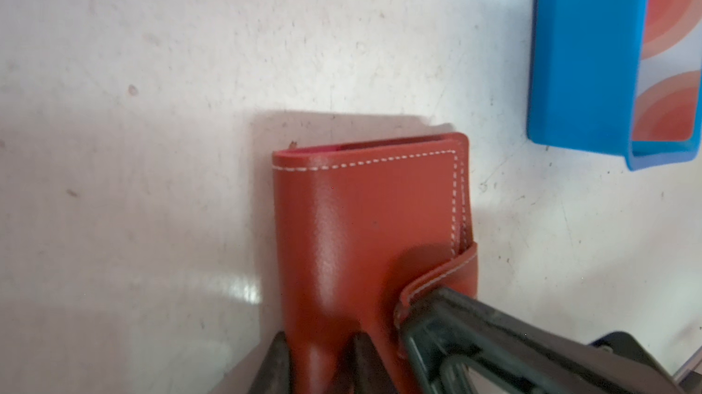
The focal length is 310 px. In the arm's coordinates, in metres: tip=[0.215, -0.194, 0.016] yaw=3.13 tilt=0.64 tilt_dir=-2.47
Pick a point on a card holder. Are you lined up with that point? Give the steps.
Card holder: at (365, 220)
Where the gripper would land if it went straight down: (319, 356)
Gap right in the image ≈ 0.010 m
Gap up in the image ≈ 0.039 m
Image right, in the arm's axes = (cos(yaw), sin(yaw)) = (cos(3.13), sin(3.13)) = (-1.000, 0.012)
Image up, in the arm's axes = (-sin(yaw), cos(yaw)) = (-0.012, -1.000)
Move = gap right × image right + gap up × image up = 0.010 × (-1.000, 0.012) + 0.039 × (-0.012, -1.000) = (-0.010, -0.039) m
New position = tip + move = (0.215, -0.194) + (-0.010, -0.039) = (0.205, -0.233) m
Distance to move = √((-0.010)² + (-0.039)²) = 0.040 m
Lined up (within 0.02 m)? 0.040 ≥ 0.02, so no
